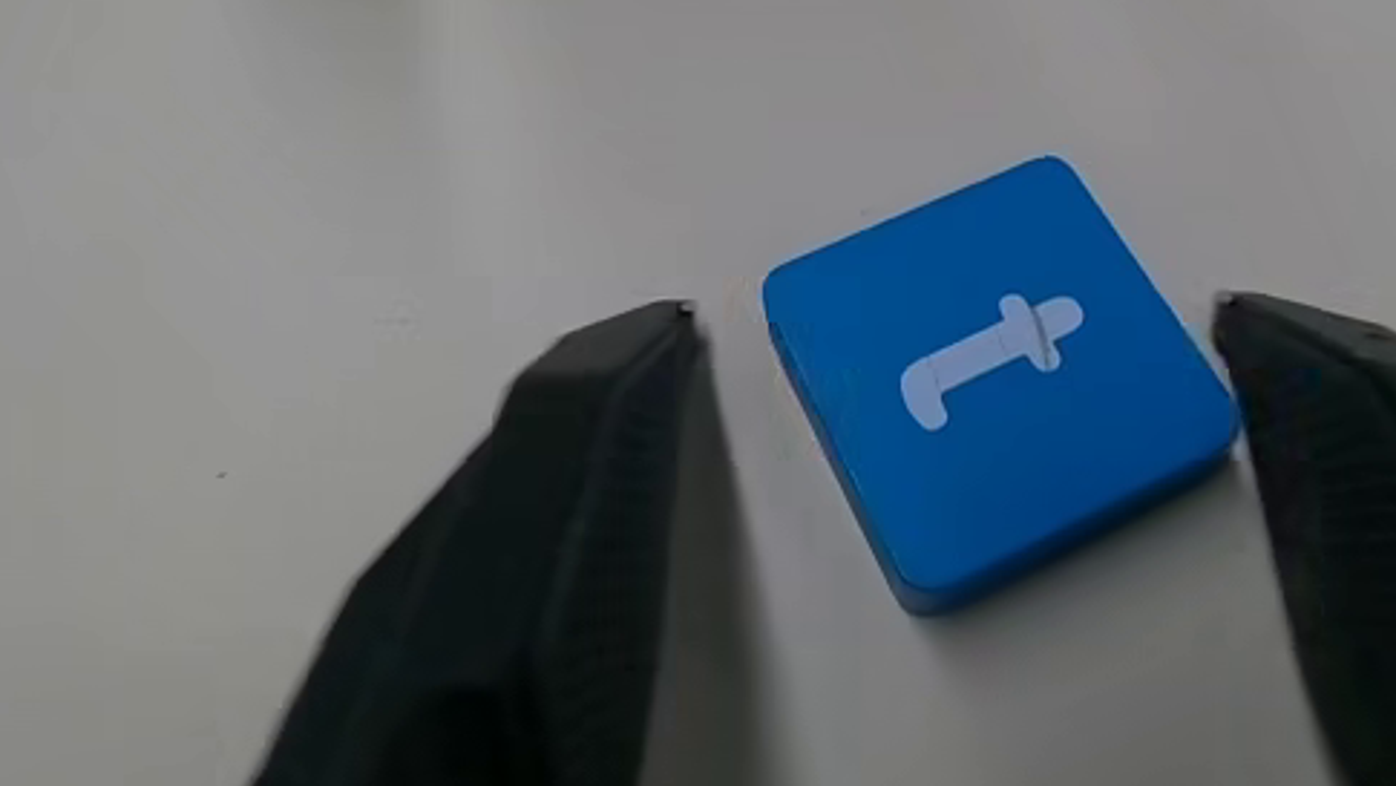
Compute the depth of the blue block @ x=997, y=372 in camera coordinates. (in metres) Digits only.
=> 0.099
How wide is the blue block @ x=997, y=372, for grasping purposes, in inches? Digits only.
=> 1.3
